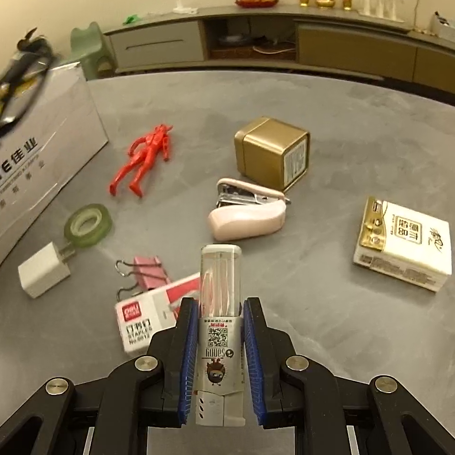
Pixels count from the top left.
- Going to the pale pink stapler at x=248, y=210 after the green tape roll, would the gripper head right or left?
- right
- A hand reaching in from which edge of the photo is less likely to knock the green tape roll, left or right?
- right
